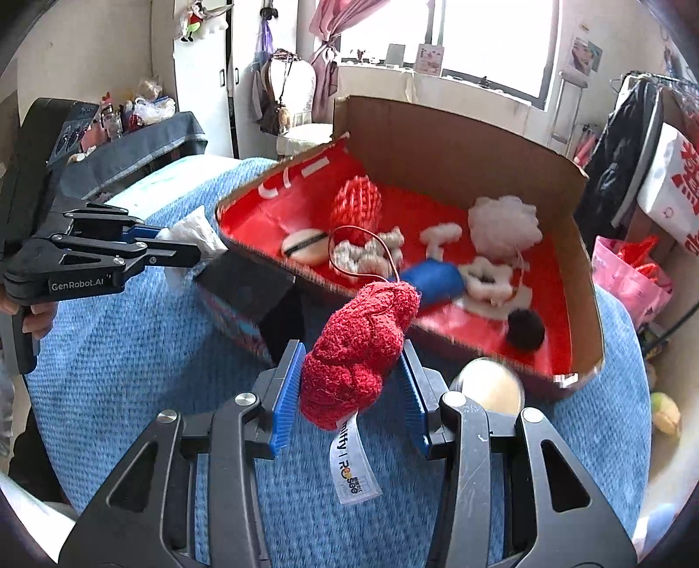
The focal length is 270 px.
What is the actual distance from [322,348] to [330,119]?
2.20m

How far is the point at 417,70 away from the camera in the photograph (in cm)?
135.6

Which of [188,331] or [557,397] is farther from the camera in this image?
[188,331]

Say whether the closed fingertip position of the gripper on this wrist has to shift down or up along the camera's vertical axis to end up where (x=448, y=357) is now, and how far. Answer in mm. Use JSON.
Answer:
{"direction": "down", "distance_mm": 23}

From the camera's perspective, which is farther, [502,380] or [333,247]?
[333,247]

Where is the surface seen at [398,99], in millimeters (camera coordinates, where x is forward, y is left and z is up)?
(1517, -347, 1221)

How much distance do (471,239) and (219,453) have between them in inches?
13.55

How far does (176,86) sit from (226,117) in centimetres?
44.9

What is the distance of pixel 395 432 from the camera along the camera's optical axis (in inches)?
6.39

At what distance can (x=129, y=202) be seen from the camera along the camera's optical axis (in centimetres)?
38.3

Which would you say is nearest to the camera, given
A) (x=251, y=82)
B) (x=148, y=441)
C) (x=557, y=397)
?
(x=148, y=441)

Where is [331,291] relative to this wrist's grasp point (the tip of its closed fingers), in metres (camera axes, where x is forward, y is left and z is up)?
(0.069, 0.013, 0.028)

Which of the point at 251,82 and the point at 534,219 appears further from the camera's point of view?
the point at 251,82

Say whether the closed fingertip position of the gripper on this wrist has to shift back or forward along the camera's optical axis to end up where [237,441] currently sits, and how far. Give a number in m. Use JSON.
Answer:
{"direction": "back", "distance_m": 0.071}

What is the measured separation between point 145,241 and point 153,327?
10.5cm

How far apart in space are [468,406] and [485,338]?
16.8 centimetres

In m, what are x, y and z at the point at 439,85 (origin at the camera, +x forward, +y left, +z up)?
(1.335, -0.593, 1.244)

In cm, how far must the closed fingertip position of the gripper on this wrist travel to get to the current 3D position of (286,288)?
6.1

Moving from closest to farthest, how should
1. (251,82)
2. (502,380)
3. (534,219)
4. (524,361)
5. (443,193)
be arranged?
(502,380) < (524,361) < (534,219) < (443,193) < (251,82)

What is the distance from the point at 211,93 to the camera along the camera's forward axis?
122.1cm

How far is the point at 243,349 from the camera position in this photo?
200 millimetres

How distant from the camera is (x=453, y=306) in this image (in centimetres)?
24.0

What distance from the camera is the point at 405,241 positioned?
0.30 metres

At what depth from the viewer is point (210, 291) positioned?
0.524 feet

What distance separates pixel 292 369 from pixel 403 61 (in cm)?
206.1

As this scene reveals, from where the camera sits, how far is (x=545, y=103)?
3.456ft

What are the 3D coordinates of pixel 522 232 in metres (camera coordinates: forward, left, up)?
(0.252, -0.195, 0.052)
